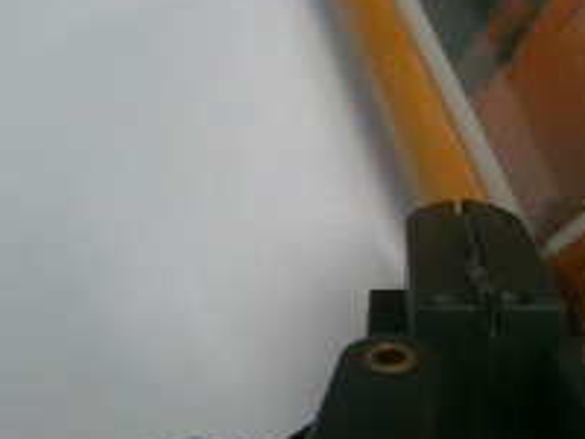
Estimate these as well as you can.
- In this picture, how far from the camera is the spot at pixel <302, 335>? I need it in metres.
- Approx. 0.122 m.
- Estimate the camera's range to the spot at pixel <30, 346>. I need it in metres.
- Approx. 0.126 m.
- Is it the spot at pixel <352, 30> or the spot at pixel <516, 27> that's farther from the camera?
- The spot at pixel <352, 30>.
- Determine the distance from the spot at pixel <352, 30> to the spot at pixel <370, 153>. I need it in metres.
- Approx. 0.028 m.
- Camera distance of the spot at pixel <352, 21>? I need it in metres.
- Approx. 0.141 m.
